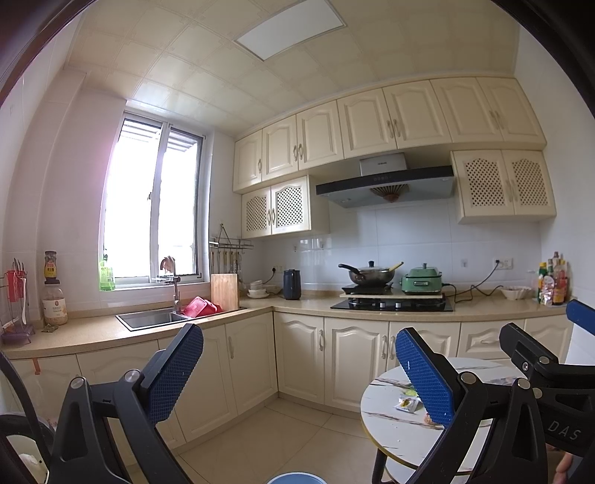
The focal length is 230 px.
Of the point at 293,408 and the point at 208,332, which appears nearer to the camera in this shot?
the point at 208,332

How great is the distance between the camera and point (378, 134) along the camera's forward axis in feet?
4.286

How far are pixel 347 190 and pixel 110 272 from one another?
1.659 meters

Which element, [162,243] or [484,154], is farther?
[162,243]

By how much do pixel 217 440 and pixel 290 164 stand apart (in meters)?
1.973

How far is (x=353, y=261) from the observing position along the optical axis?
1853 millimetres

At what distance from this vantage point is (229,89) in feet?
4.283

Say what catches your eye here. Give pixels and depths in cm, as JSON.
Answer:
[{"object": "cream cabinets", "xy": [353, 357], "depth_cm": 128.5}]

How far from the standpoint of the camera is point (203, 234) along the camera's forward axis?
1812mm

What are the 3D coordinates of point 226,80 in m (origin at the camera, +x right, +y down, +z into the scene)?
(-0.516, -1.252, 1.203)

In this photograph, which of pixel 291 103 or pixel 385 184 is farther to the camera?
pixel 291 103

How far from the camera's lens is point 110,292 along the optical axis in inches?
42.09

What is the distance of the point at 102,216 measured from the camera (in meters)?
1.139

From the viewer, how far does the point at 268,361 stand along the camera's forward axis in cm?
152.0

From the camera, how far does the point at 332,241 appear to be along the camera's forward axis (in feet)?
6.408

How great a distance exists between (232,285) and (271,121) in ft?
4.658

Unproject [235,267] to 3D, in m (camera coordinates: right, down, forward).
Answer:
(-0.574, 0.068, 2.018)

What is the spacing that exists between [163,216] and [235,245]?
694mm
